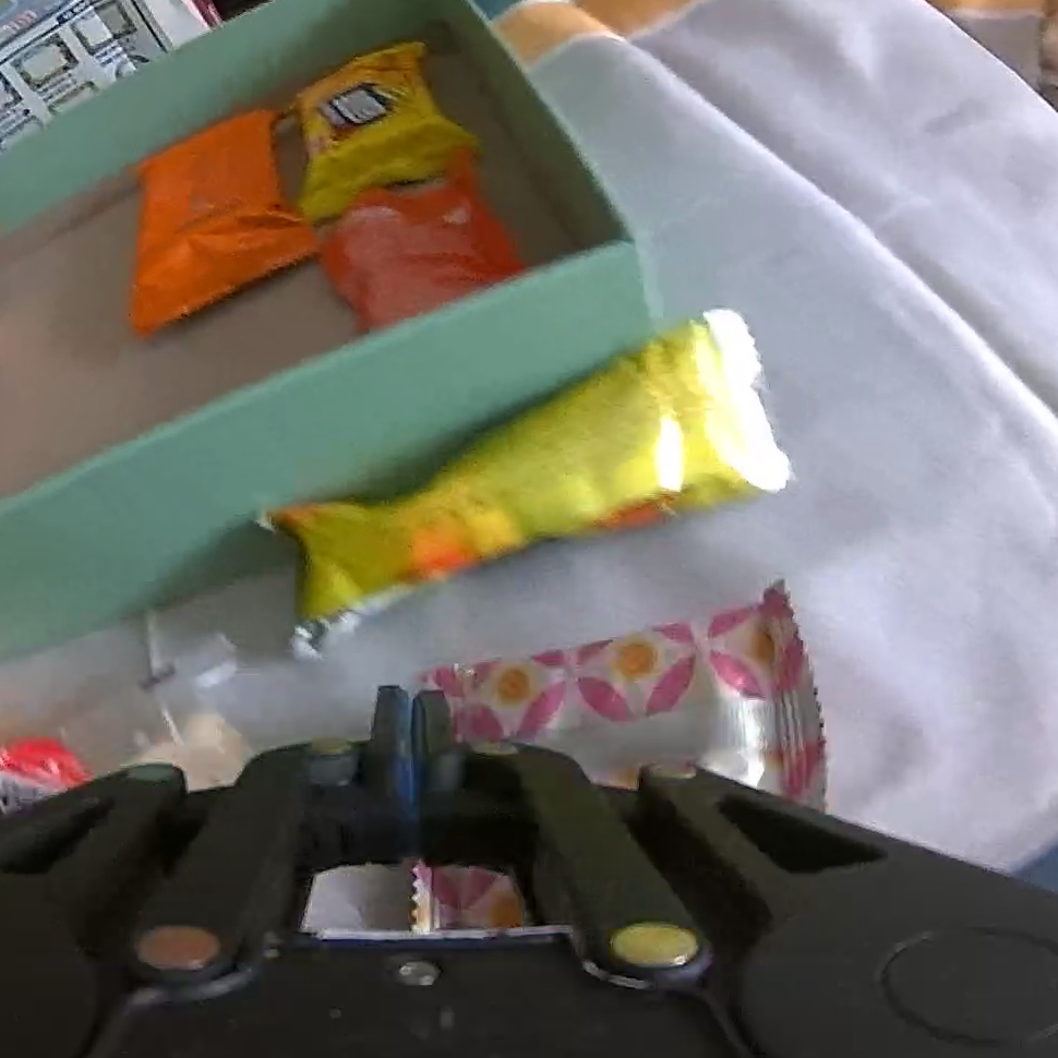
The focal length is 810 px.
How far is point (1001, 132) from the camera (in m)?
0.206
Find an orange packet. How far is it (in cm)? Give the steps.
Location: (415, 249)
Opposite edges: (329, 279), (490, 211)
Span in pixels = √((490 - 329)² + (279 - 211)²) = 175 px
Real span ≈ 5.5 cm
Depth = focal length · real span / span in pixels = 810 · 5.5 / 175 = 25.5 cm
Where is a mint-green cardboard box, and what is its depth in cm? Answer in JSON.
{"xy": [154, 519], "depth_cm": 19.3}
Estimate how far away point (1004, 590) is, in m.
0.139
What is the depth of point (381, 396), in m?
0.172
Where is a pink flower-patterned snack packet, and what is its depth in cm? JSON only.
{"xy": [754, 692], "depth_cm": 13.5}
